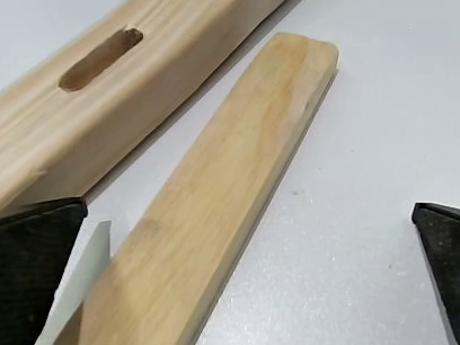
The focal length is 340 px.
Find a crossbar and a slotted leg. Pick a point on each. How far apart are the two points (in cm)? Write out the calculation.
Crossbar: pixel (210, 232), depth ≈ 9.5 cm
Slotted leg: pixel (120, 108), depth ≈ 10.8 cm
Difference in the image plane ≈ 4.8 cm
Depth difference = 10.8 − 9.5 = 1.3 cm
Distance = √(difference in the image plane² + depth difference²) = √(4.8² + 1.3²) = 5.0 cm
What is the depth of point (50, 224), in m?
0.079
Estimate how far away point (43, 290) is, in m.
0.077
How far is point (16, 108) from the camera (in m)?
0.106
